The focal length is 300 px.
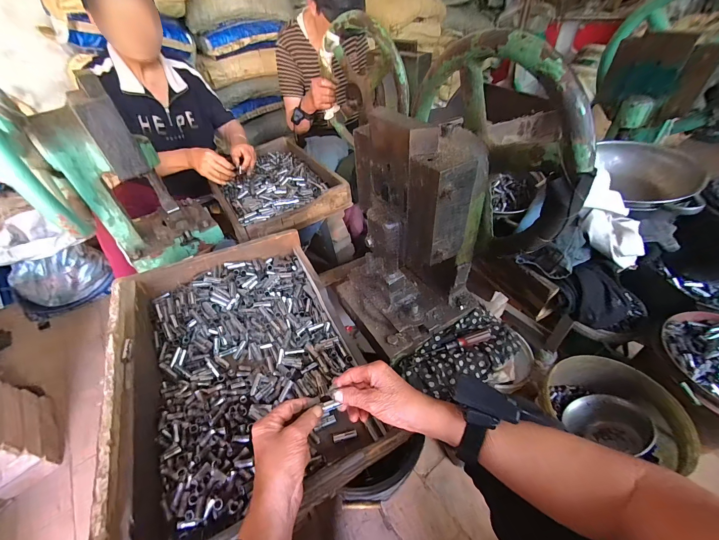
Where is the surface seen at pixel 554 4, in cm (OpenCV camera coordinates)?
(111.3, -151.5, 172.6)

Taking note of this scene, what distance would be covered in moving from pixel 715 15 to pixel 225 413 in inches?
87.50

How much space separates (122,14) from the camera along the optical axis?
0.818m

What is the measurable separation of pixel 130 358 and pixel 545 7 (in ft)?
8.542

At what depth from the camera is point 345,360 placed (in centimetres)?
54.2

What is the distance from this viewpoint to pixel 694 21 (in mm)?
1310

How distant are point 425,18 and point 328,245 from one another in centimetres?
163.3

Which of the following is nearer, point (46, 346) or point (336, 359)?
point (336, 359)

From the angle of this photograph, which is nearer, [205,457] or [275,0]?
[205,457]

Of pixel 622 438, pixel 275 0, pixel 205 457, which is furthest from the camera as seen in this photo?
pixel 275 0

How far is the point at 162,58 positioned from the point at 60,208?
71.4cm

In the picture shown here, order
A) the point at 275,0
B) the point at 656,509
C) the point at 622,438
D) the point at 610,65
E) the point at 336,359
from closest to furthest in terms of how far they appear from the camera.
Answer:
the point at 656,509 → the point at 336,359 → the point at 622,438 → the point at 610,65 → the point at 275,0

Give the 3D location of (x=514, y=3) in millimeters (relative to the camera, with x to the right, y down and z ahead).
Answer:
(979, -1676, 1902)

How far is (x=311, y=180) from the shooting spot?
943mm

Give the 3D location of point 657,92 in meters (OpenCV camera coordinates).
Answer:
(0.668, -0.397, 0.677)

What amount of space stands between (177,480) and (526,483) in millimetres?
422

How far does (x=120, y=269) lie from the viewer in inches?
36.65

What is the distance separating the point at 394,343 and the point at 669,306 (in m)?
0.845

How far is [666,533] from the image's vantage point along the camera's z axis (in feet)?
0.835

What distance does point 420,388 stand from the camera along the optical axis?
1.683 ft

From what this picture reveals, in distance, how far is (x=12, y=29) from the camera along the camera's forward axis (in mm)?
1273

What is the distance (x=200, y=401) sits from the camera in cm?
48.5

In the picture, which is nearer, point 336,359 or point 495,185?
point 336,359
